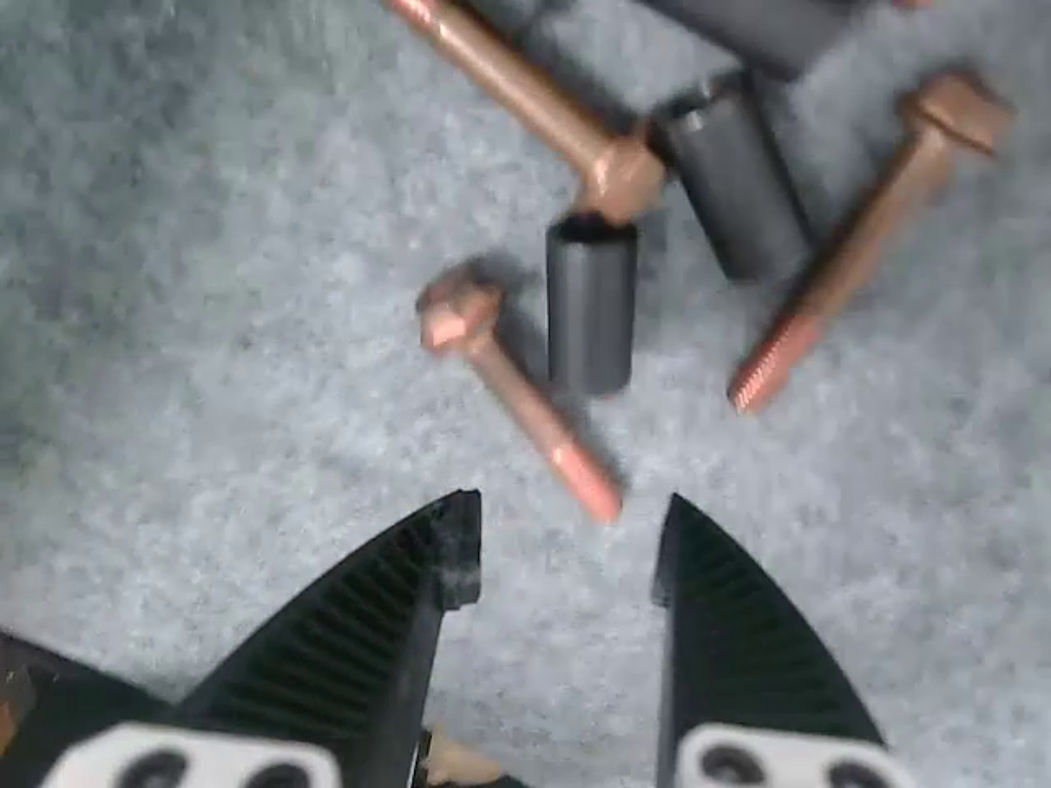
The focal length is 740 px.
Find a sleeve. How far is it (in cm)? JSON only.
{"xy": [592, 306], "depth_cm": 14.5}
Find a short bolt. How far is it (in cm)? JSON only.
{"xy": [518, 391], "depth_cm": 16.3}
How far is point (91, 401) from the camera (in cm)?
18.2
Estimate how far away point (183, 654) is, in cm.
23.6
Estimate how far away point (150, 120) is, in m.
0.144
